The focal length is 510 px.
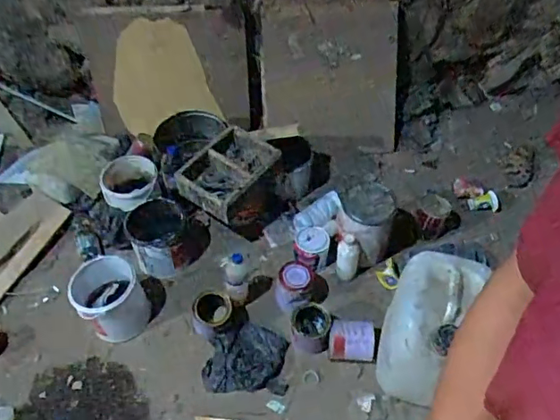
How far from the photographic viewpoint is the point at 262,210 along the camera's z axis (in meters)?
1.83

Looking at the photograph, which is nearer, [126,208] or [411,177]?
[126,208]

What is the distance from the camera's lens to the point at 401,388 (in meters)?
1.38

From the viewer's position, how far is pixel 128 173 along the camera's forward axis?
6.271 ft

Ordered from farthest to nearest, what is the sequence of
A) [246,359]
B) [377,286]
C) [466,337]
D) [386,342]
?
[377,286] > [246,359] > [386,342] > [466,337]

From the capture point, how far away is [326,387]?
4.952 ft

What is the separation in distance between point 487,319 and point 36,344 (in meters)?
1.58

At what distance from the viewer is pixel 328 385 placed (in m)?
1.51

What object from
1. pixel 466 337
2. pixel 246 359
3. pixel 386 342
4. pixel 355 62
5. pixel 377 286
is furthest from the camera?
pixel 355 62

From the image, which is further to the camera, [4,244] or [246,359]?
[4,244]

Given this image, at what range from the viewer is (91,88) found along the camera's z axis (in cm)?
241.2

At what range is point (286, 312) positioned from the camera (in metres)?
1.61

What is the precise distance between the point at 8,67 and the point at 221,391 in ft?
5.70

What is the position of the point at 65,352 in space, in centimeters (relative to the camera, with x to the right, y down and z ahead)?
(-67.1, 44.7, 161.2)

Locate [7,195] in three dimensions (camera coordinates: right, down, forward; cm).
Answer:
(-113.8, -6.2, 216.0)

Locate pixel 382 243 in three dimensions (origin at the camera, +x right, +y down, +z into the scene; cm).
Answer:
(34.3, 11.2, 167.6)

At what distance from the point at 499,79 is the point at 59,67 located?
6.533 feet

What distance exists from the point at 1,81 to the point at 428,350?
213.6 centimetres

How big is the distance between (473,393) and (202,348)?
124.6 centimetres

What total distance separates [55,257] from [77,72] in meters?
0.97

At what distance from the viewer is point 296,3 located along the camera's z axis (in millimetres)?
2004

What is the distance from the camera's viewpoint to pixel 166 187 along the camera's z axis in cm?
182.6

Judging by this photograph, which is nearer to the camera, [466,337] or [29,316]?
[466,337]
